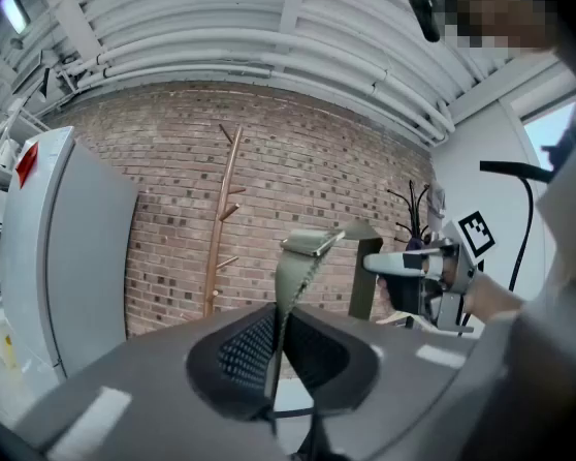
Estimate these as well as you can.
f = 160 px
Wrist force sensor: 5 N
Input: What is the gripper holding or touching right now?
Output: A greyish-green strap or strip of fabric
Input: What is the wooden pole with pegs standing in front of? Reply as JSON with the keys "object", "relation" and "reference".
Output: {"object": "wooden pole with pegs", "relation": "in front of", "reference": "brick wall"}
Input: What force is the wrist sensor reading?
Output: 5 N
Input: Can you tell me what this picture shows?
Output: A gripper with dark jaws is at a greyish-green strap over a grey surface, while a person's hand holds another device with a black-and-white marker on it, in a room with a brick wall and white pipes along the ceiling.
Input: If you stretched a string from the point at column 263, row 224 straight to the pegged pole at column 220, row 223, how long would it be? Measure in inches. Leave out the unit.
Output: 15.0
